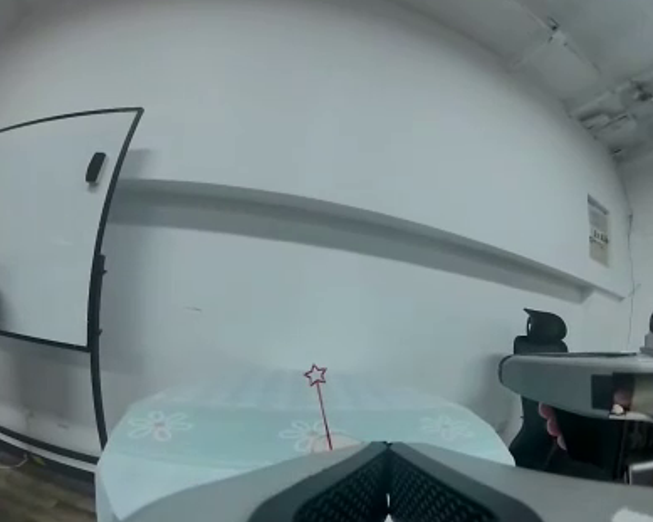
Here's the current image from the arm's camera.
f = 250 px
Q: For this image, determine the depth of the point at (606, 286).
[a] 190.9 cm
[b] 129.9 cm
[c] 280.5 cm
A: [b]
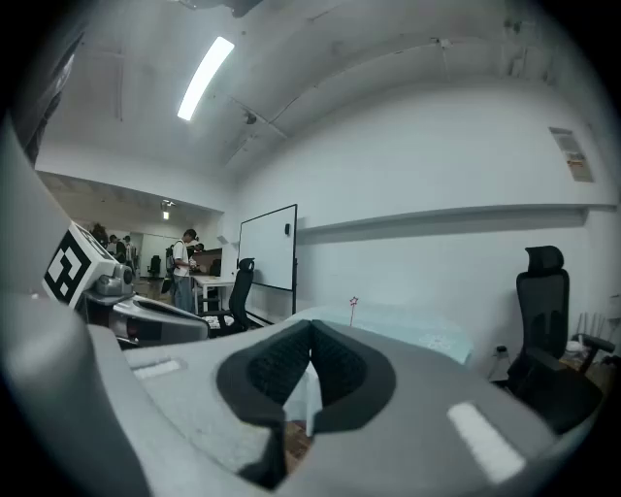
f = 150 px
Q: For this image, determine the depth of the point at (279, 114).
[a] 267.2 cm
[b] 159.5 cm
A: [b]
